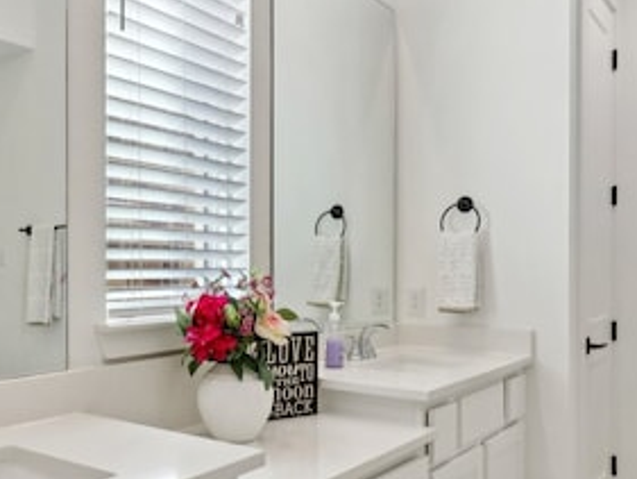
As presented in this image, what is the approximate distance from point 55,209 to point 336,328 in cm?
112

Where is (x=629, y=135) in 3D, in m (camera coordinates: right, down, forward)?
(1.32, -0.44, 3.25)

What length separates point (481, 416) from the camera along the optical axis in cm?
223

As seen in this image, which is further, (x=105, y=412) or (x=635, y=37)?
(x=635, y=37)

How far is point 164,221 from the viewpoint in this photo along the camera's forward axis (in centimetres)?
183

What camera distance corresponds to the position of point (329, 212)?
8.14 feet

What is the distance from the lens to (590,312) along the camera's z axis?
2.86 metres

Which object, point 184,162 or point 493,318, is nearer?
point 184,162

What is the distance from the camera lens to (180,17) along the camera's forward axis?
189 centimetres

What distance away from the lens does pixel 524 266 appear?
105 inches

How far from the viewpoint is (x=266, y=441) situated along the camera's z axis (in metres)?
1.72

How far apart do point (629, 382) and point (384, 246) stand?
4.25 feet

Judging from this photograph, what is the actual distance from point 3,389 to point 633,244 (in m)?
2.73

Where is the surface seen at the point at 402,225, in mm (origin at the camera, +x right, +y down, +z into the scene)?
(328, -50, 2952)

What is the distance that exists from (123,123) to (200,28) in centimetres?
42

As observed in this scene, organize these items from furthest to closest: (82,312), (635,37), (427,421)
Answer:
(635,37), (427,421), (82,312)

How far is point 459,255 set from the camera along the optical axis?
2719 mm

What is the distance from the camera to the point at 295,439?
5.78ft

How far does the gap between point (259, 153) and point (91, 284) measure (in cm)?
75

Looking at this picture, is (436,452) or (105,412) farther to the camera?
(436,452)

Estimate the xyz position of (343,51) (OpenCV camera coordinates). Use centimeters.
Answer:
(8, -66, 261)

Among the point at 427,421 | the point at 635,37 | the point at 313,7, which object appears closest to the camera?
the point at 427,421

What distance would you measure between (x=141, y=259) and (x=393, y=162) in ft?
4.71
